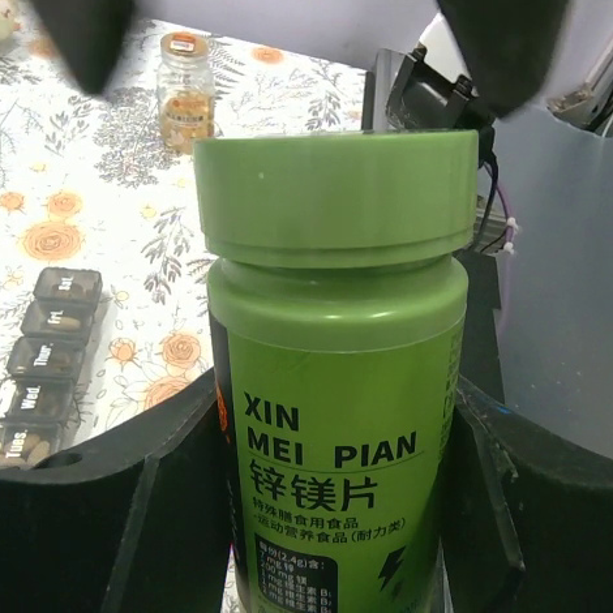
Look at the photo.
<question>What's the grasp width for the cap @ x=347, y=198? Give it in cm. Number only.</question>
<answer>1.8</answer>
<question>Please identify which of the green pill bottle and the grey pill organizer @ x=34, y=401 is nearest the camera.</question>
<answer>green pill bottle</answer>
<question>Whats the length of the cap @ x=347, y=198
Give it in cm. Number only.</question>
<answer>4.4</answer>
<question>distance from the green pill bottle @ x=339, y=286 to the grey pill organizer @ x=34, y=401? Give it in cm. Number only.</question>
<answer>29.2</answer>
